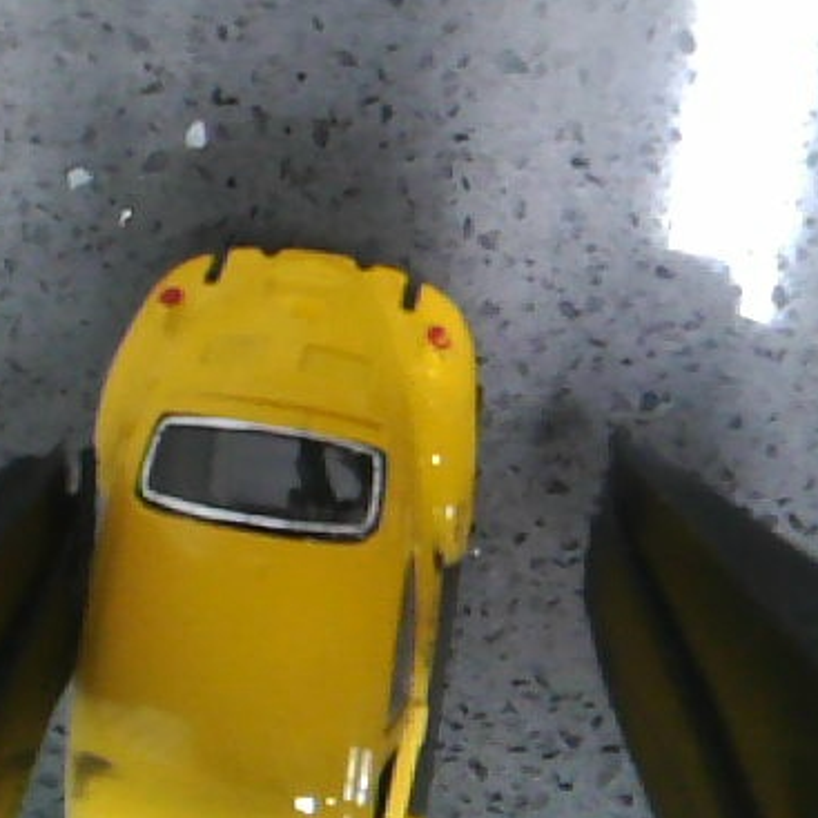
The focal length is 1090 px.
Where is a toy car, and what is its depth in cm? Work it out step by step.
Pixel: (288, 409)
Opposite edges: (97, 544), (451, 574)
Apparent size = sqrt((451 - 97)**2 + (574 - 544)**2) = 355 px
Physical size ~ 3.9 cm
Distance = focal length * physical size / apparent size = 1090 * 3.9 / 355 = 12.0 cm
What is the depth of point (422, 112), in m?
0.139
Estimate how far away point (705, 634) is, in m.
0.089
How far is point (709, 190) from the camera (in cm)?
13.5
